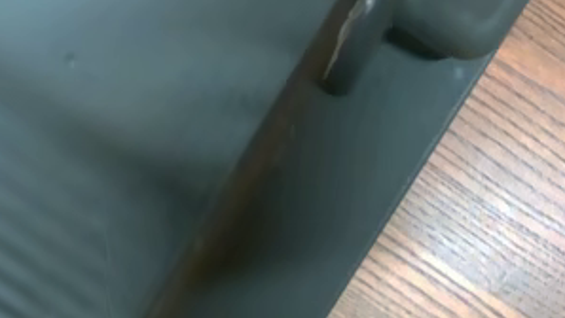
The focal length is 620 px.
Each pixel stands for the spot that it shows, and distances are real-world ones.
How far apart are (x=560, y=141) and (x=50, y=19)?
275 millimetres

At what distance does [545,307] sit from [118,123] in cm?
24.6

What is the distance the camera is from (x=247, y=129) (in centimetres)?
32.0

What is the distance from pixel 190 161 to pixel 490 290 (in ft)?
0.569

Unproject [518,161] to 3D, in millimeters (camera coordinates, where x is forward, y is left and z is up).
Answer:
(325, -125, -2)

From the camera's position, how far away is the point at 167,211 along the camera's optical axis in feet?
1.060

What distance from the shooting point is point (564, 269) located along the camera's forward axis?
0.323 metres

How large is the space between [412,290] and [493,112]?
105 mm

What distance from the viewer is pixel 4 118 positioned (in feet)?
1.075

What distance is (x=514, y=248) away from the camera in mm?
325

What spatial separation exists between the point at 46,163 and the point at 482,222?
0.767 feet

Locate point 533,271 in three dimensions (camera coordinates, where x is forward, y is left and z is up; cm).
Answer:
(32.4, -13.4, -6.0)

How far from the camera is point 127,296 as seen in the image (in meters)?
0.326

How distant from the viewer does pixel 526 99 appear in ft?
1.067

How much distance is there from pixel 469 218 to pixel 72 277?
8.44 inches

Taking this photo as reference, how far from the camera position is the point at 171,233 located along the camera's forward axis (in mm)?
323

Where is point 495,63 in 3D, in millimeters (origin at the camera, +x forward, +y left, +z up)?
(327, -113, 51)

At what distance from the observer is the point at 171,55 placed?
320 millimetres
